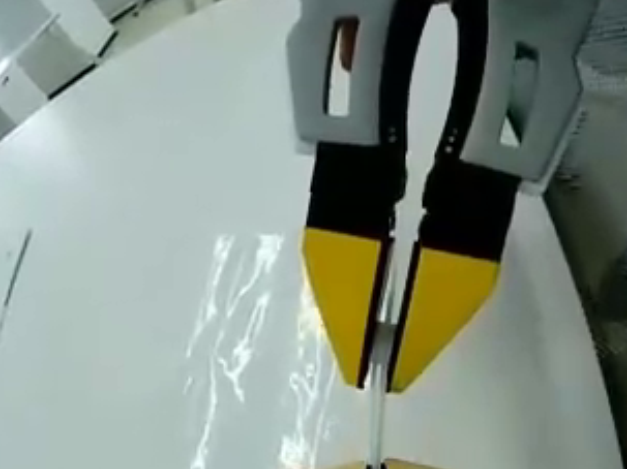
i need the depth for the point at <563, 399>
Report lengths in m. 0.177 m
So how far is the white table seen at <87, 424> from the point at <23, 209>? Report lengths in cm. 43.9 cm
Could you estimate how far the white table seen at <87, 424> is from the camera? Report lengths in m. 0.291 m
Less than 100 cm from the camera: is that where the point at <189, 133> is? Yep
